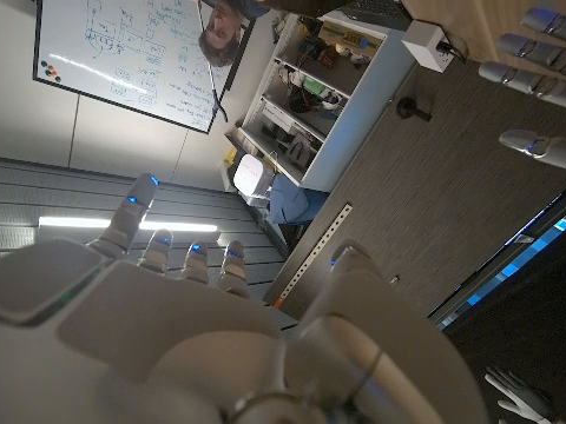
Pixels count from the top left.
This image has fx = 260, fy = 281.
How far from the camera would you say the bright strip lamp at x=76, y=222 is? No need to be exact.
Estimated at 143 cm.
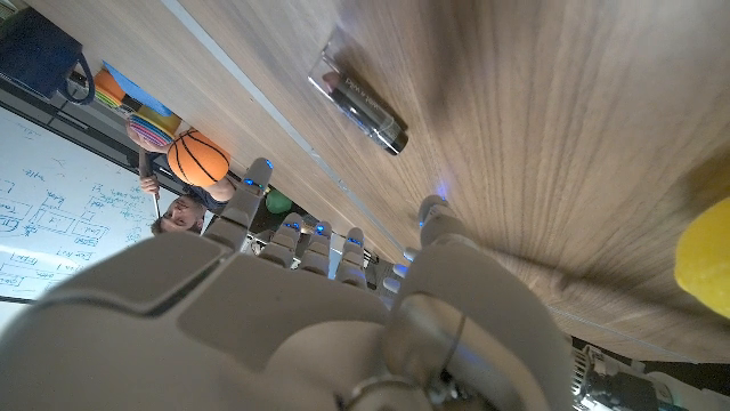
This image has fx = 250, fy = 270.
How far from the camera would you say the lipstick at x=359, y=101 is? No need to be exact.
Estimated at 16 cm.
